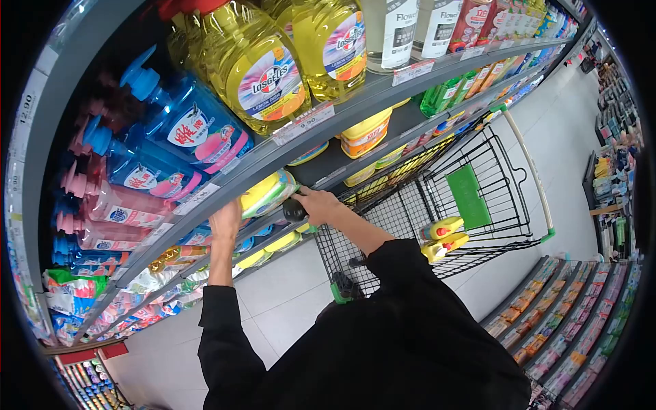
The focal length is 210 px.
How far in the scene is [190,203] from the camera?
30.1 cm

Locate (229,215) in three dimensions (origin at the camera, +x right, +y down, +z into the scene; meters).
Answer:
(-0.204, 0.028, 0.396)

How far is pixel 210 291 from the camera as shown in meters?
0.37

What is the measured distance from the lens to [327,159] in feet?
2.38

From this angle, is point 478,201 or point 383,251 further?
point 478,201

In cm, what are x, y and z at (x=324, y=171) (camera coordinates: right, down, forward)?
(-1.9, -10.6, 73.5)

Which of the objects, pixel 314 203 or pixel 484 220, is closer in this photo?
pixel 314 203

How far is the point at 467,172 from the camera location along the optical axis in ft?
2.42

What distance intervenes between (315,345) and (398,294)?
0.19 metres

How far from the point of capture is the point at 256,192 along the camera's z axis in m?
0.45

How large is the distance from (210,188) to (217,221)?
0.11 metres

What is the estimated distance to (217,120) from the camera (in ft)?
0.74

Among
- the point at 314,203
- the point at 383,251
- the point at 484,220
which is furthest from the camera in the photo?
the point at 484,220

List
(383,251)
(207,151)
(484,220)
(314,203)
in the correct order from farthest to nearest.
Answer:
(484,220) → (314,203) → (383,251) → (207,151)

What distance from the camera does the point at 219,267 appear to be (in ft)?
1.26

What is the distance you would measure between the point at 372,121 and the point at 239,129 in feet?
1.03

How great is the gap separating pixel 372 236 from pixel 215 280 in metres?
0.34

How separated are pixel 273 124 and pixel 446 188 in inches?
33.93

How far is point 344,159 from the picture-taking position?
0.78 metres

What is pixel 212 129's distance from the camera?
22.5 cm

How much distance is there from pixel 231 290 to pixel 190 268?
414mm

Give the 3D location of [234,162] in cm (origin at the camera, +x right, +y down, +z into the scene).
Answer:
(-14.9, -6.1, 30.5)
